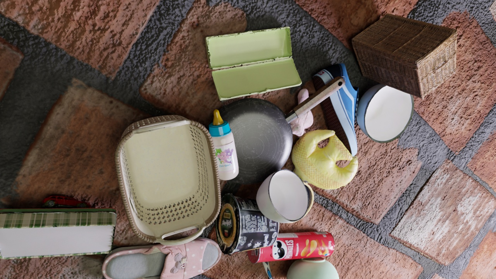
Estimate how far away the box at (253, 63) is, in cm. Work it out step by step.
Edges: (209, 66), (292, 51)
Actual span parallel to the image plane ≈ 17.6 cm
Span in the image = √((292 − 209)² + (66 − 51)²) = 84 px
Focal length ≈ 360 px
Distance = focal length × actual span / span in the image = 360 × 17.6 / 84 = 75.4 cm
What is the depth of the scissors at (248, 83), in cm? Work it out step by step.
Edges: (215, 86), (282, 74)
Actual span parallel to the image plane ≈ 15.0 cm
Span in the image = √((282 − 215)² + (86 − 74)²) = 68 px
Distance = focal length × actual span / span in the image = 360 × 15.0 / 68 = 79.4 cm
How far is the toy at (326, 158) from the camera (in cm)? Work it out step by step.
Edges: (291, 160), (358, 160)
Actual span parallel to the image plane ≈ 16.3 cm
Span in the image = 358 − 291 = 67 px
Distance = focal length × actual span / span in the image = 360 × 16.3 / 67 = 87.6 cm
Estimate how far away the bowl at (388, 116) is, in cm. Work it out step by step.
Edges: (381, 84), (381, 142)
Actual span parallel to the image plane ≈ 14.7 cm
Span in the image = 142 − 84 = 58 px
Distance = focal length × actual span / span in the image = 360 × 14.7 / 58 = 91.2 cm
